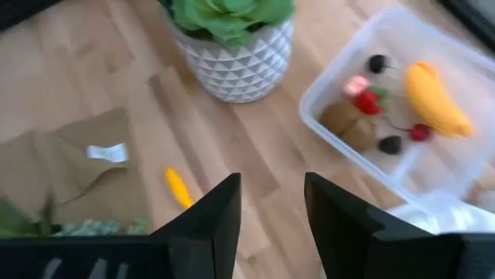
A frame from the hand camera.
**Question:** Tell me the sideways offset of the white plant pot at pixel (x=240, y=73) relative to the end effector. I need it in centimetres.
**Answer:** 2.3 centimetres left, roughly.

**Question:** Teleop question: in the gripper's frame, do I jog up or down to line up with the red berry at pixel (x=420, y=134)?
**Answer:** The gripper should go down.

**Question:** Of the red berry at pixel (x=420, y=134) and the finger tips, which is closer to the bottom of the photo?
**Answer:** The finger tips are closer to the bottom edge than the red berry at pixel (x=420, y=134).

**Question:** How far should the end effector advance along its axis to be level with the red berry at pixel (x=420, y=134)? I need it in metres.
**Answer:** Estimated 0.185 metres.

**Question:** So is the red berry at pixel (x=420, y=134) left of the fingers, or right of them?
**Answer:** Right, that's it.

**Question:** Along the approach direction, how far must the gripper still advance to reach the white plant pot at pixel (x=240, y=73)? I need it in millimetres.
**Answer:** Roughly 169 millimetres ahead of the tips.

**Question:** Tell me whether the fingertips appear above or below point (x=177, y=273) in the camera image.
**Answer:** In the camera image, the fingertips are above point (x=177, y=273).

